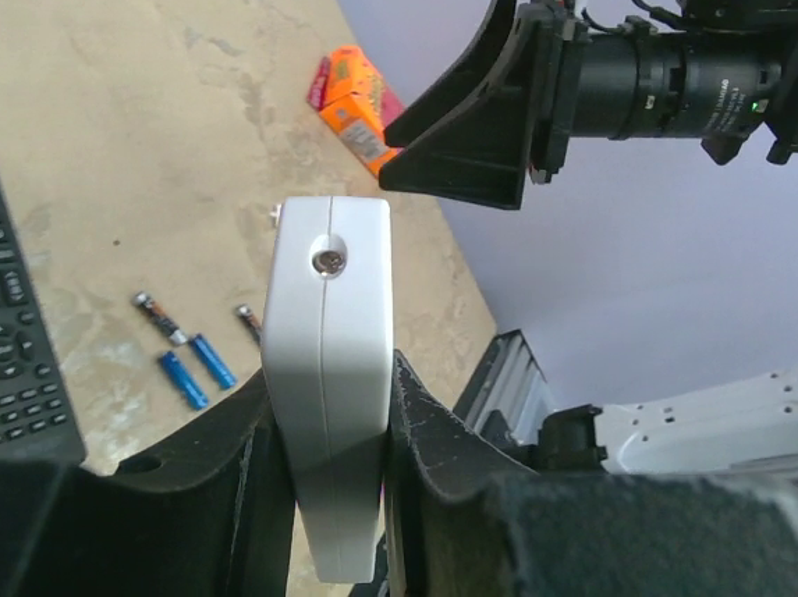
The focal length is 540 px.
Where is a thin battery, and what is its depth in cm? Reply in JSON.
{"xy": [142, 301], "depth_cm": 33.9}
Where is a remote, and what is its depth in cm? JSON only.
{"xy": [11, 409], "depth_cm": 24.7}
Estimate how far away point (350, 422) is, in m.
0.090
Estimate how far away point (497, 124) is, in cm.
26.4
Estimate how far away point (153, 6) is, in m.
0.448
